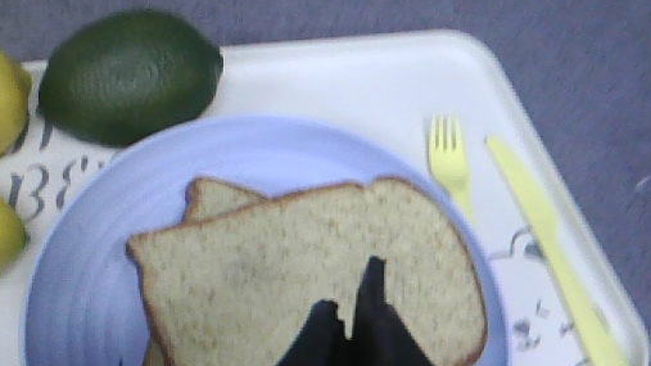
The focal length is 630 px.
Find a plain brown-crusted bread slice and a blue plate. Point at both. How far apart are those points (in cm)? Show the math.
Plain brown-crusted bread slice: at (233, 281), depth ≈ 26.8 cm
Blue plate: at (84, 329), depth ≈ 28.6 cm
Offset across the image ≈ 7.4 cm
Depth offset = 28.6 − 26.8 = 1.8 cm
Straight-line distance = √(offset across the image² + depth offset²) = √(7.4² + 1.8²) = 7.6 cm
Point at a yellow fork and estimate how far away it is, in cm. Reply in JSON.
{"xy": [450, 168], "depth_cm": 39.1}
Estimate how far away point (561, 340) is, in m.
0.373
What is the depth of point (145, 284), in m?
0.265
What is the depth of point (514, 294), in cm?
37.6
